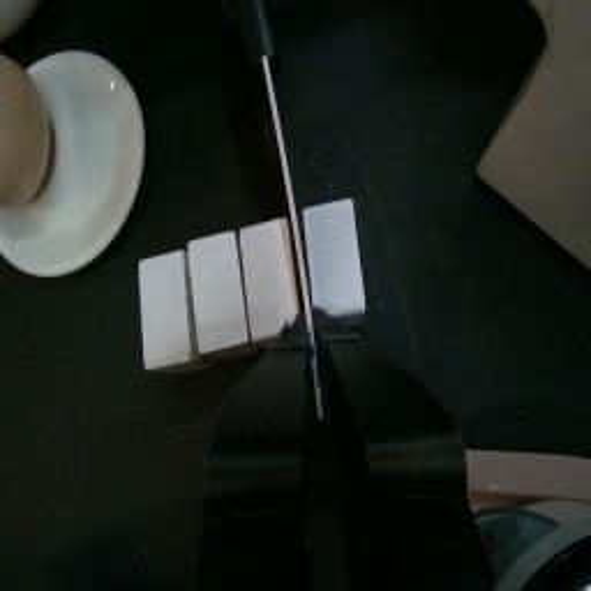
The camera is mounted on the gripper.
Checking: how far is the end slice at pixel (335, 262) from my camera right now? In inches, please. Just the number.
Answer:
6.1
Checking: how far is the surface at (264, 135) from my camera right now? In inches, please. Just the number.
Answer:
8.3
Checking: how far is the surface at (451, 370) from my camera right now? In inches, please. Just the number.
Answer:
6.9
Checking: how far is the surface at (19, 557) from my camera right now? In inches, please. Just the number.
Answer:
7.6
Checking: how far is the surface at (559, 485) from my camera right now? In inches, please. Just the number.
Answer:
5.9
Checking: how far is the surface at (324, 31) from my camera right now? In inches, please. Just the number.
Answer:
8.4
